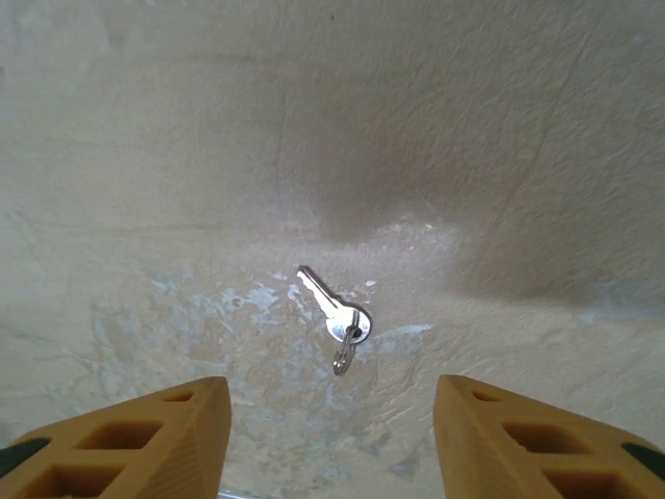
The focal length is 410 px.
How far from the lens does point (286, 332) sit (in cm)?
13.8

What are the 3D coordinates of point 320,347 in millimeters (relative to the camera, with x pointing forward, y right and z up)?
(137, -5, -34)

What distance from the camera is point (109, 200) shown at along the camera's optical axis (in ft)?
0.431

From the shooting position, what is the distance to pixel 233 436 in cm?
18.1

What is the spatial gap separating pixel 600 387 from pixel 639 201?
0.187 feet

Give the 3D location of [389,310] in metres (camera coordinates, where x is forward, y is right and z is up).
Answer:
(0.121, 0.016, -0.018)

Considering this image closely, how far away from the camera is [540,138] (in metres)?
0.087

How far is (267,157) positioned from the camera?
0.108 m

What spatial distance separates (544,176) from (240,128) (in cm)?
7.5

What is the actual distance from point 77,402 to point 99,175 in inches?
5.69

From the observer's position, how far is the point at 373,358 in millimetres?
133

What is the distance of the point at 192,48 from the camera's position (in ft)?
0.323

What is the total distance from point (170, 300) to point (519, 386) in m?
0.120

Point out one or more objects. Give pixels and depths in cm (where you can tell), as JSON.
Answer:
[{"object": "small ring", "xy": [343, 357]}, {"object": "key", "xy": [330, 304], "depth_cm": 12.7}]

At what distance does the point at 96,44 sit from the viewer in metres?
0.105

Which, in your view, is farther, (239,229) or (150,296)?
(150,296)

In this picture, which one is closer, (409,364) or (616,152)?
(616,152)

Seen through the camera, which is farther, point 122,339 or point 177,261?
point 122,339
